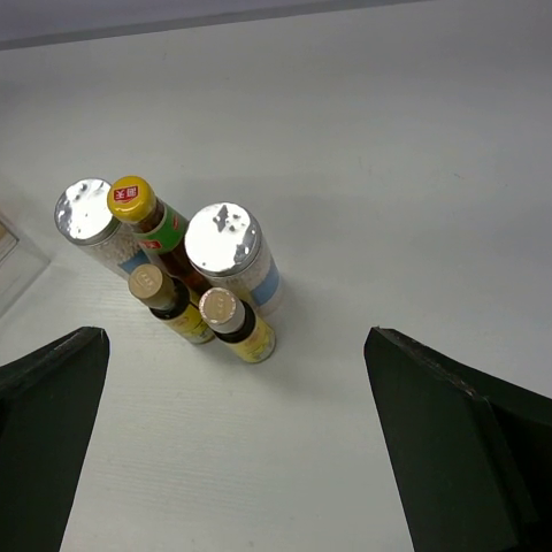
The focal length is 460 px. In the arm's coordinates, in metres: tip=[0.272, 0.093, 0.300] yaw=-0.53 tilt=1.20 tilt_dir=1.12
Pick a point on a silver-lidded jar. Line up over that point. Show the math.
Silver-lidded jar: at (89, 219)
Where the gripper would land: (305, 397)
Gap right in the image ≈ -0.154 m
Gap up in the image ≈ 0.132 m
Image right, in the arm's axes = (cos(yaw), sin(yaw)) = (cos(-0.53), sin(-0.53)) = (0.863, -0.506)
Image up, in the arm's axes = (-sin(yaw), cos(yaw)) = (0.506, 0.863)
Move = gap right × image right + gap up × image up = -0.154 × (0.863, -0.506) + 0.132 × (0.506, 0.863) = (-0.066, 0.192) m
Target = tip + move = (0.272, 0.093) + (-0.066, 0.192) = (0.206, 0.285) m
Length of the move = √((-0.066)² + 0.192²) = 0.203 m
Already lined up (within 0.02 m)? 0.203 ≥ 0.02, so no
